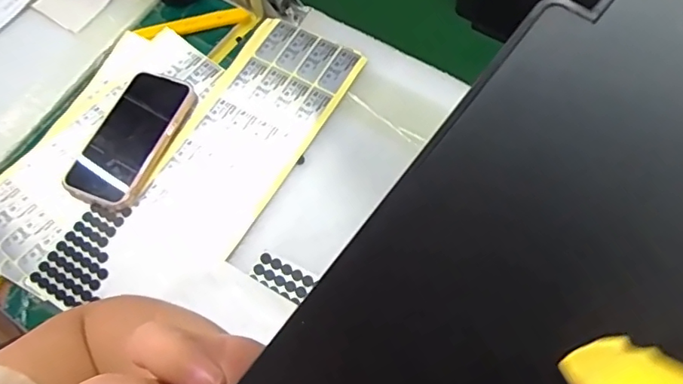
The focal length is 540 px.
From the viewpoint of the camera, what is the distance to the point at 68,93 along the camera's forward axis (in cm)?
57.6

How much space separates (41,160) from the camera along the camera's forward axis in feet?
1.770

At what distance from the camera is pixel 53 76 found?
584 millimetres

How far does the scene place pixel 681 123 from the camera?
11.0 cm

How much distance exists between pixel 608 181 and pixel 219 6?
0.583 m

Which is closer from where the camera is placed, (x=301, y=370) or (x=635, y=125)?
(x=635, y=125)

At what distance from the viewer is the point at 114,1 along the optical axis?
0.626 meters

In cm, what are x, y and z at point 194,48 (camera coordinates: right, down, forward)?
(-16.1, -15.7, 59.1)

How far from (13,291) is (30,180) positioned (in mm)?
109

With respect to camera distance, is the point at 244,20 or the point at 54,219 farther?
the point at 244,20

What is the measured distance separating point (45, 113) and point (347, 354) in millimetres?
547

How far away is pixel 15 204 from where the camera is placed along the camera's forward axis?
0.526 m

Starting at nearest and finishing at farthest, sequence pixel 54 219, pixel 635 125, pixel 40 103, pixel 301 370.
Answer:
1. pixel 635 125
2. pixel 301 370
3. pixel 54 219
4. pixel 40 103

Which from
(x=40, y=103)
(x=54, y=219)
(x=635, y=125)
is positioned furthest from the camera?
(x=40, y=103)

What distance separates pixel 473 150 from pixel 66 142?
537mm

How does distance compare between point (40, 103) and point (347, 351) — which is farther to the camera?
point (40, 103)

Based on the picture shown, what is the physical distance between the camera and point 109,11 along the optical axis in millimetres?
619

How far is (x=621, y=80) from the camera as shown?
4.38 inches

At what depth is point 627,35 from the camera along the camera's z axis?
4.26 inches

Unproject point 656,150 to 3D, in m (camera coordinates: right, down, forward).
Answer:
(0.066, -0.009, 0.113)

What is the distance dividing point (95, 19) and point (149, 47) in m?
0.078

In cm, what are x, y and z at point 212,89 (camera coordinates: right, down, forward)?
(-13.8, -10.9, 57.6)

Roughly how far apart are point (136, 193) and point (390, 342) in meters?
0.437
